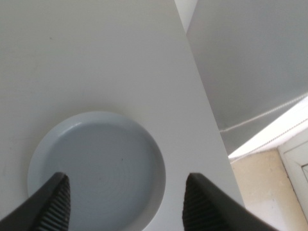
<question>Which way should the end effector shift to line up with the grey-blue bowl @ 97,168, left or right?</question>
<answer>left</answer>
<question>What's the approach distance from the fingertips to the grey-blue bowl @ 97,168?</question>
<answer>10.3 in</answer>
